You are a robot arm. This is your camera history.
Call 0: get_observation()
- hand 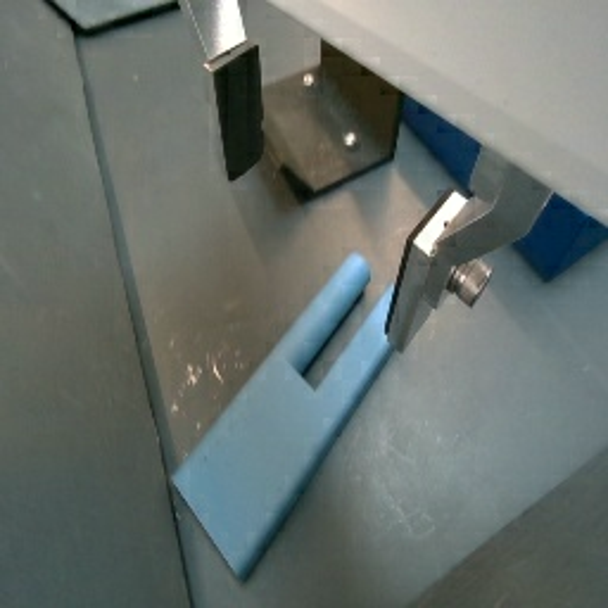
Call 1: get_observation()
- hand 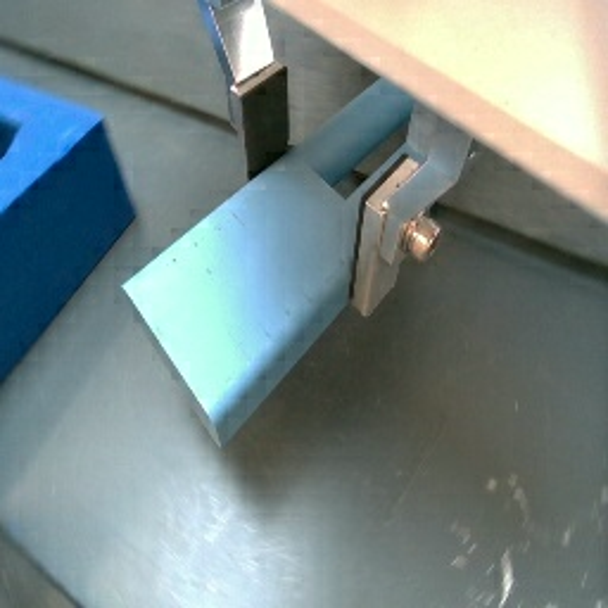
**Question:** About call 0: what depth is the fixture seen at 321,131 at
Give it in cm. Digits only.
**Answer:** 31.9

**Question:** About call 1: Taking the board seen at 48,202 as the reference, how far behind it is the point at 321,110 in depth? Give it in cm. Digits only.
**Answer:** 6.1

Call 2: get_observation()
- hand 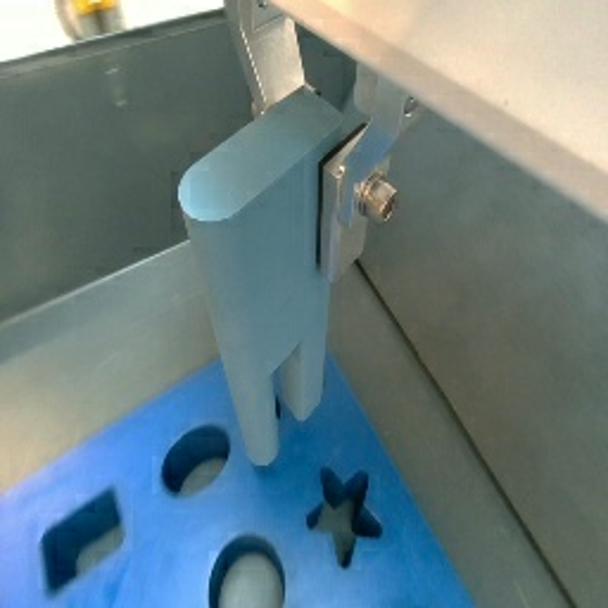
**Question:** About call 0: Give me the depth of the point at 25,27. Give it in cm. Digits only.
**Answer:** 34.8

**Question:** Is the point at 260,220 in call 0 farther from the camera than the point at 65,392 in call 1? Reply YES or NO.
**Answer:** YES

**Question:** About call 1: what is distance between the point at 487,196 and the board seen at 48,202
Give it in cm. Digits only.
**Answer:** 22.3

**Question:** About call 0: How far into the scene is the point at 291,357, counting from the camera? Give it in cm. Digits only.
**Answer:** 21.2

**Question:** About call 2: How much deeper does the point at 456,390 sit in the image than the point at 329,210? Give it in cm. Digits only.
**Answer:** 18.8

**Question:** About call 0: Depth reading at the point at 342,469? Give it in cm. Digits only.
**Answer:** 20.3

